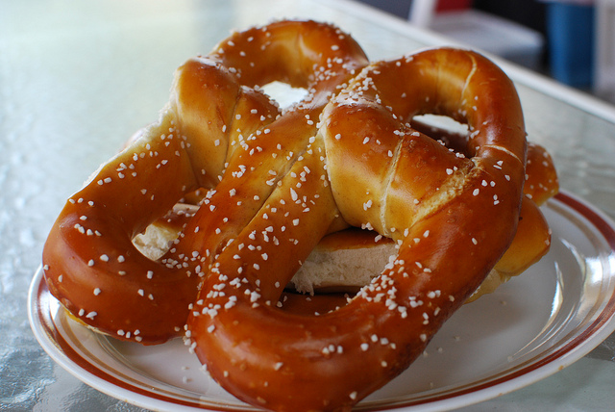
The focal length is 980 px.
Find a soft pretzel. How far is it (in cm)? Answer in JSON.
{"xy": [376, 251], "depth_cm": 32.3}
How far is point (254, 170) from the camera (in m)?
0.317
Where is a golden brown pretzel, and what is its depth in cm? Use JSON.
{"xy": [381, 199], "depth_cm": 30.6}
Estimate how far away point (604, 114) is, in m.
0.460
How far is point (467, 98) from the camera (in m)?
0.345
